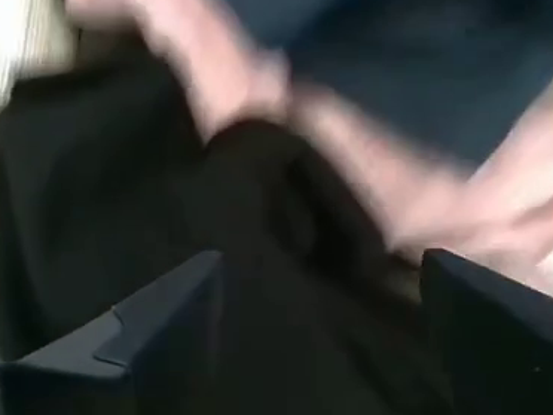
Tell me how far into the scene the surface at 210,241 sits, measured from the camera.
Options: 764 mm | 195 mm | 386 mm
195 mm
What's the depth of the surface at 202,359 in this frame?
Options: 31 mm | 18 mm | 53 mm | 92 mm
92 mm
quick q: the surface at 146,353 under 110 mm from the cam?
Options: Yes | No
Yes
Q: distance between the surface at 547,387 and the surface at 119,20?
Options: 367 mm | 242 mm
242 mm
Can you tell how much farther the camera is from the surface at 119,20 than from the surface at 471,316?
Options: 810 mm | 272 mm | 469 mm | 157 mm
157 mm
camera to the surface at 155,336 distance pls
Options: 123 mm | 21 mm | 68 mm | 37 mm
68 mm
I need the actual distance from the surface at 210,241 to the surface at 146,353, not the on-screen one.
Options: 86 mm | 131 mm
131 mm
